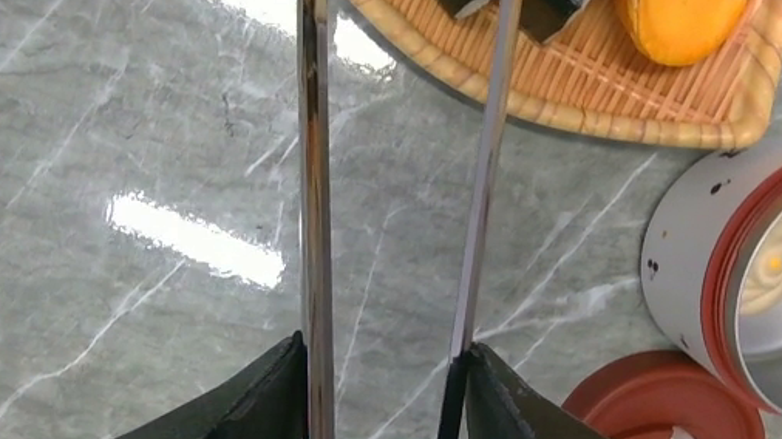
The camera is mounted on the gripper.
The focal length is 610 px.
- distance gripper fingertips→the beige round dumpling at (x=778, y=268)?
1. 11 centimeters
2. 3 centimeters
3. 6 centimeters
4. 19 centimeters
- 4
